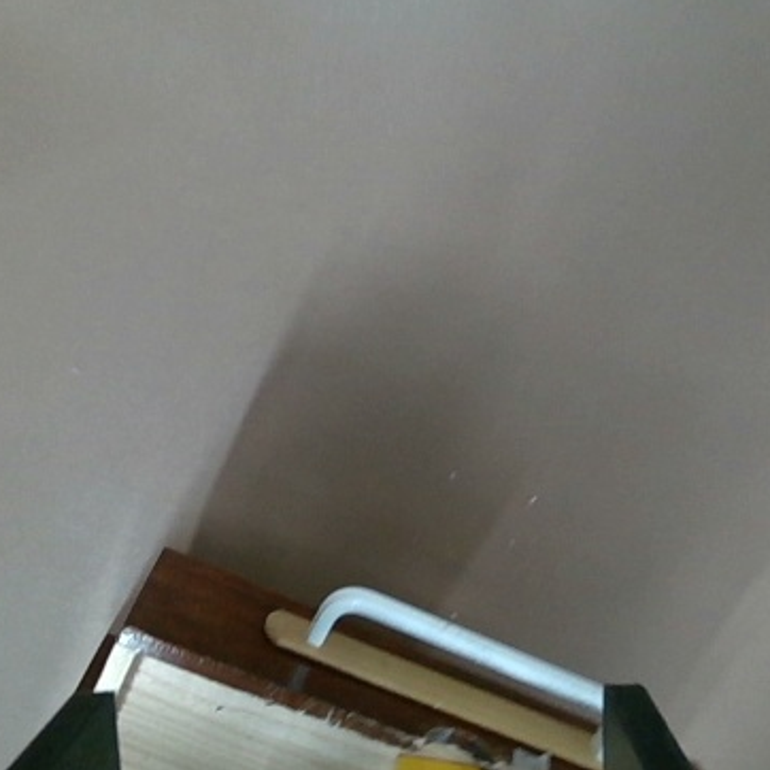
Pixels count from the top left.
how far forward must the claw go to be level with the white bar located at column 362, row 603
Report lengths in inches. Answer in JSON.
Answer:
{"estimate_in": 8}
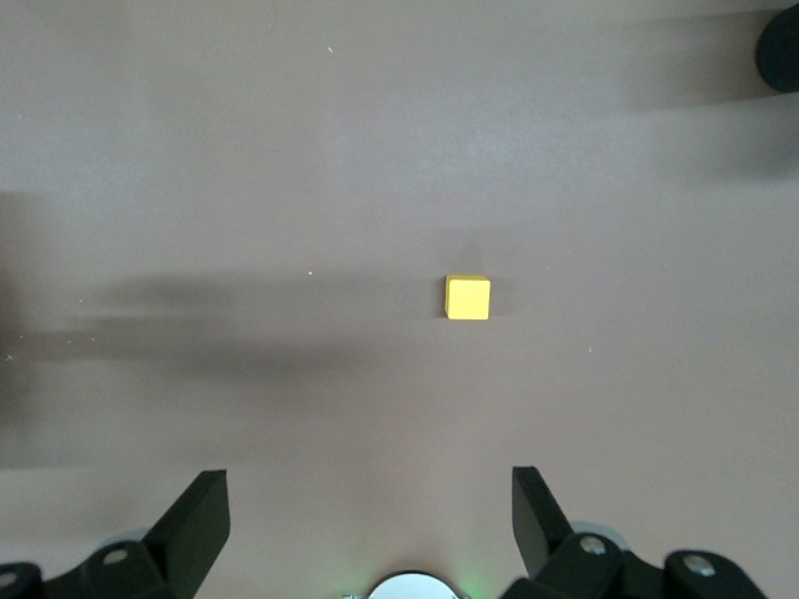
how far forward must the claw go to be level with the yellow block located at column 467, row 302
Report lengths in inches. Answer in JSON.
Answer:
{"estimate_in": 17}
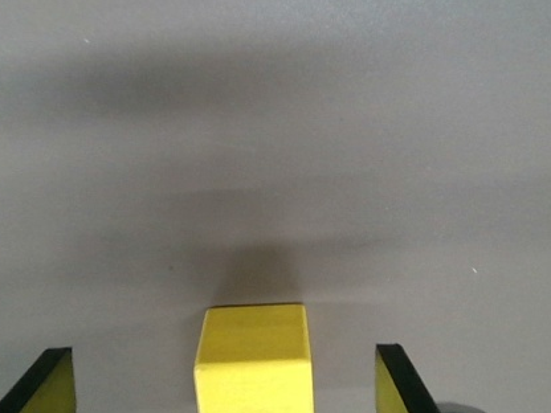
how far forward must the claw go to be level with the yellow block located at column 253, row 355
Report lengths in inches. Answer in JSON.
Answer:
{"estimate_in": 2}
